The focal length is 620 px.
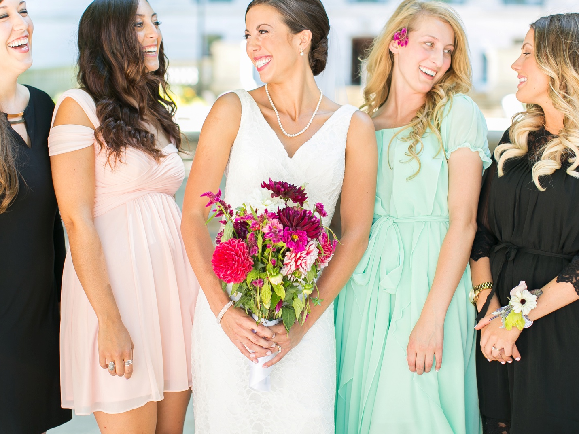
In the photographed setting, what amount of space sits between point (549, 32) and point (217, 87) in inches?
1030

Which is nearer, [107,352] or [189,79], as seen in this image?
[107,352]

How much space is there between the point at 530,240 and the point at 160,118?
1.78 m

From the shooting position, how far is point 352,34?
117 ft

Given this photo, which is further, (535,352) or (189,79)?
(189,79)

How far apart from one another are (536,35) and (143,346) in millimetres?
2216

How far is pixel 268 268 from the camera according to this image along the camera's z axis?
227 centimetres

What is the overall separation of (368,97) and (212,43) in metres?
32.9

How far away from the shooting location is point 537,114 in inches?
116

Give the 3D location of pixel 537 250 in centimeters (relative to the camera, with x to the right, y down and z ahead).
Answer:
(111, 15, 277)

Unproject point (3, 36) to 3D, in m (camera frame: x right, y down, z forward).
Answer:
(-1.18, -0.74, 2.55)

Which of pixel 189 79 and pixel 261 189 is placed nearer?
pixel 261 189

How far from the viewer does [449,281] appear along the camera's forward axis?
2785 millimetres

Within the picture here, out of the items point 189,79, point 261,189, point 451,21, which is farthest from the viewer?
point 189,79

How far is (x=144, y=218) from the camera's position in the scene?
280cm

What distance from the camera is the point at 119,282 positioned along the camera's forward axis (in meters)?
2.74

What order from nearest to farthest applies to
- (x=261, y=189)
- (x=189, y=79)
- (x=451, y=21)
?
(x=261, y=189) → (x=451, y=21) → (x=189, y=79)

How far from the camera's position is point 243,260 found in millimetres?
2207

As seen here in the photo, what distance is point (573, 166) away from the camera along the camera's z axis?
8.60ft

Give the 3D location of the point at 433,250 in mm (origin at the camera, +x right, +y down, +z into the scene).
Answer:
(669, 157, 2886)

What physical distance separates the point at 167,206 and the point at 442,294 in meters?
1.32

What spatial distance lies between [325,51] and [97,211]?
1.28 metres

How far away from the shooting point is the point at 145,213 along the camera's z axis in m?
2.80
